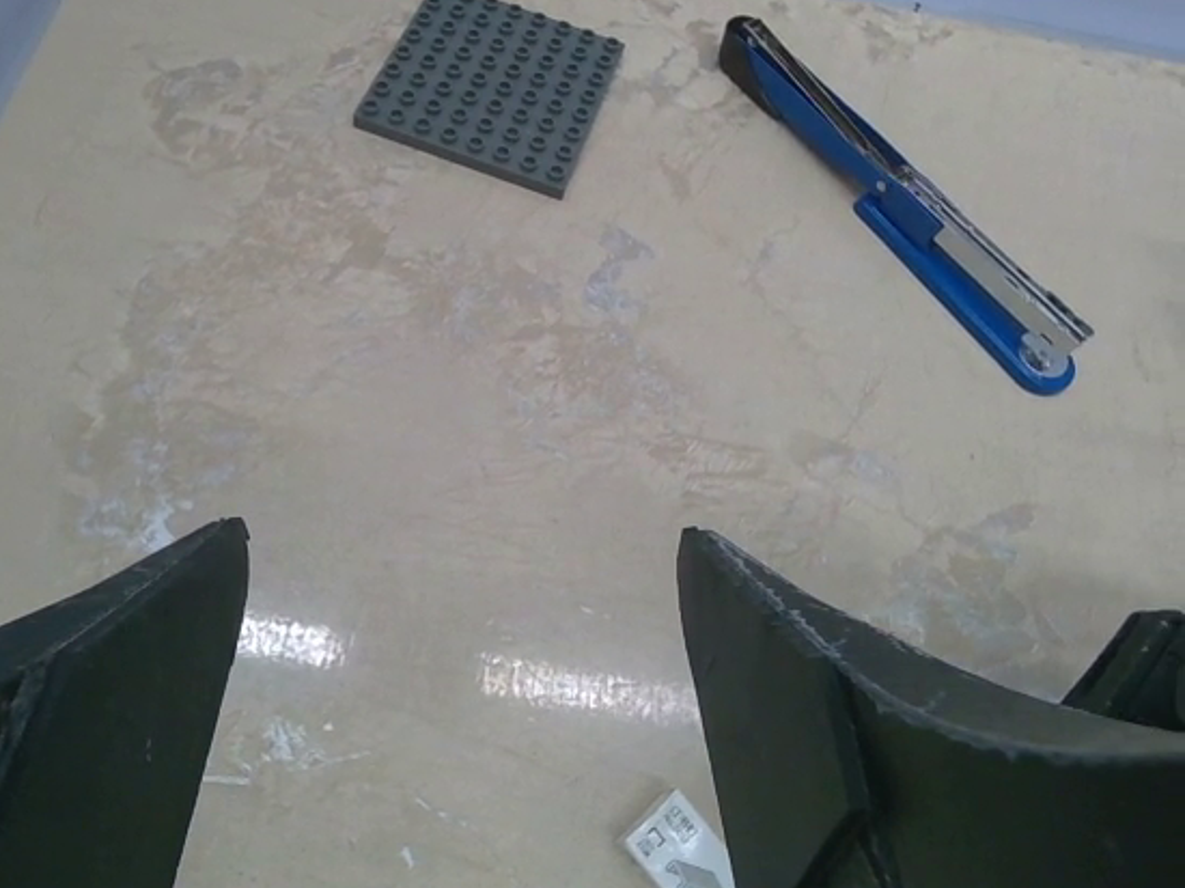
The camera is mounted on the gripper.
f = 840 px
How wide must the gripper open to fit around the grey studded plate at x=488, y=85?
Around 12.7 cm, I'd say.
